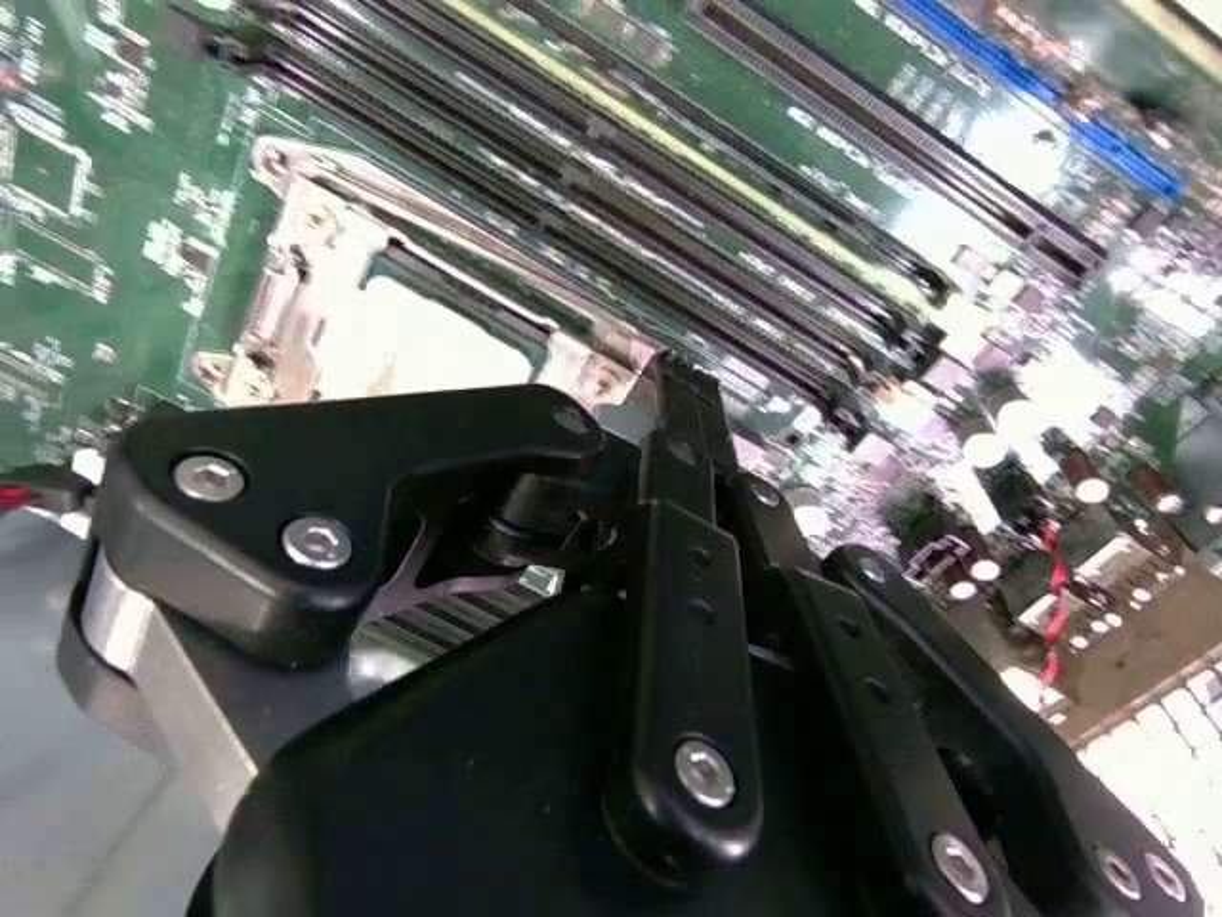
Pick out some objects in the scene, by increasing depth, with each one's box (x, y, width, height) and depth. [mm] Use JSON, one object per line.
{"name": "green motherboard", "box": [0, 0, 1222, 548], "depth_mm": 148}
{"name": "red wire", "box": [1039, 520, 30, 168], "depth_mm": 154}

